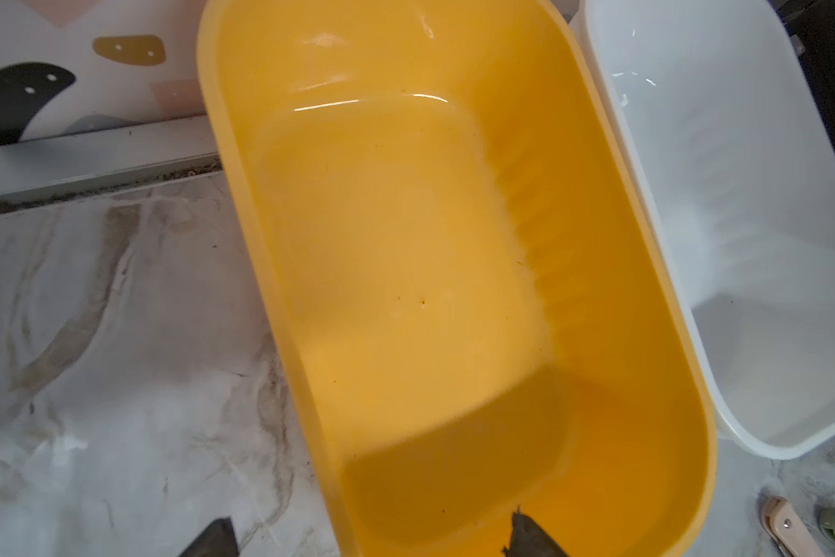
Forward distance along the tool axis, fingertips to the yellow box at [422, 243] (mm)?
130
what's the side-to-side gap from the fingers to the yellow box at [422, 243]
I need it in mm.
26 right
